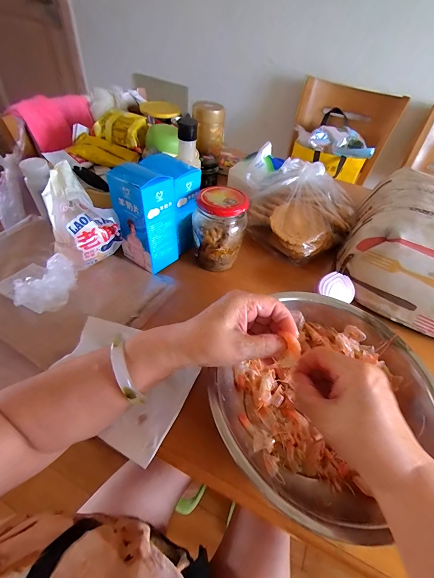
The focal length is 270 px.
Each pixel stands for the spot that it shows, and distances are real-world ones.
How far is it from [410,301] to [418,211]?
0.162m

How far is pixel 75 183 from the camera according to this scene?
395 mm

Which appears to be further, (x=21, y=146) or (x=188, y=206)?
(x=21, y=146)

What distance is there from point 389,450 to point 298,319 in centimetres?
21.0

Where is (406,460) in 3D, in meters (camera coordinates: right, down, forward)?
(0.136, 0.123, 0.196)

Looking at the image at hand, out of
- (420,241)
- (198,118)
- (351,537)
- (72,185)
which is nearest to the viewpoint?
(351,537)

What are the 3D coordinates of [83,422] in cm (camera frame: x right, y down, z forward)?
(-13.8, 13.8, 28.3)

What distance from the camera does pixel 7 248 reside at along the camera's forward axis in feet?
1.533

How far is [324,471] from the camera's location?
301mm

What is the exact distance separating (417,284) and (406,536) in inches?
13.73

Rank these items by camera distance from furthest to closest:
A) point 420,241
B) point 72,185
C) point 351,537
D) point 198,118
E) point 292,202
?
point 198,118, point 292,202, point 420,241, point 72,185, point 351,537

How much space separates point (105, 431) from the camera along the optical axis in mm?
313

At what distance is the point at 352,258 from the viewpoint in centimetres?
47.2

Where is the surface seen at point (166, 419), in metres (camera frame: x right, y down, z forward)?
(-0.060, 0.155, 0.324)

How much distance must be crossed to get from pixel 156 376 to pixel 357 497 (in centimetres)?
24.3

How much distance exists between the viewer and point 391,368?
350 millimetres

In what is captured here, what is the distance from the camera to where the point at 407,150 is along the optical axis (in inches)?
44.70

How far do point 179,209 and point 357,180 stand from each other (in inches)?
43.74

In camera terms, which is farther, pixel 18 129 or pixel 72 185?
pixel 18 129

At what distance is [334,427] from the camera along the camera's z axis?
0.222 meters

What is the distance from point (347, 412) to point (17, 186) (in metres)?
0.743

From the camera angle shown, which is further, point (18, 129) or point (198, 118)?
point (198, 118)

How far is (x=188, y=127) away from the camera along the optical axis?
0.427 meters
